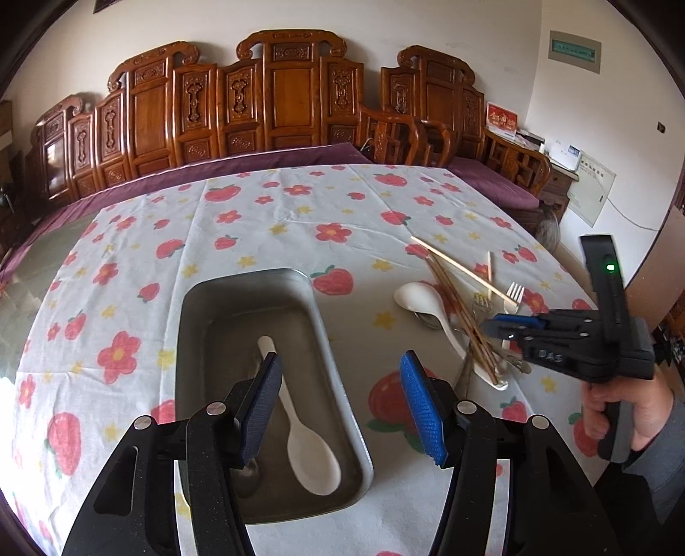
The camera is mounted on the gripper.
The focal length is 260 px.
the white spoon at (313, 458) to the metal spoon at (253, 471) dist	5 cm
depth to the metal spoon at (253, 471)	16 cm
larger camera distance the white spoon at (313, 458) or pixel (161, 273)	pixel (161, 273)
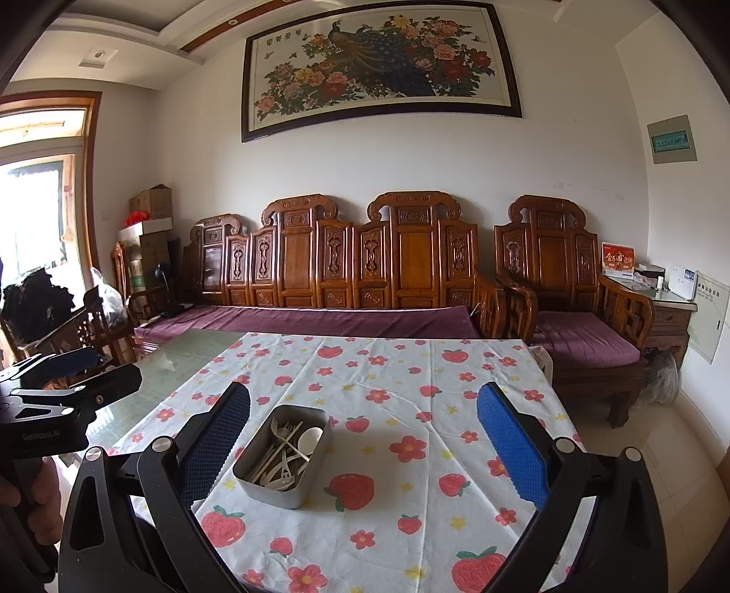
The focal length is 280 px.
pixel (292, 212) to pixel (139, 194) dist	148 cm
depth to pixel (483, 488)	36 cm
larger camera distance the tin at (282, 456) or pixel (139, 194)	pixel (139, 194)
